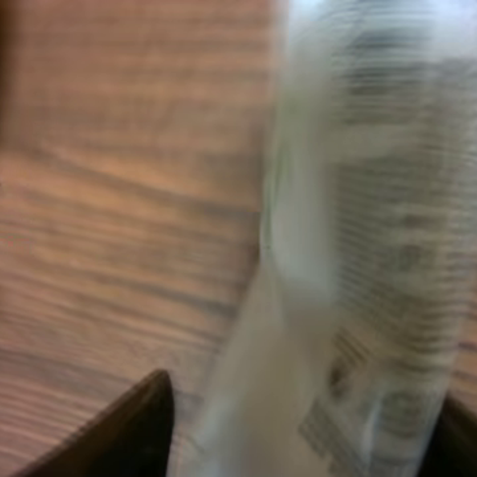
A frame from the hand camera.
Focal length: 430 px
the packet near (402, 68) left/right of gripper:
right
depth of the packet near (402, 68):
0.108 metres
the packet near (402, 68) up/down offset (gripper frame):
0.065 metres up
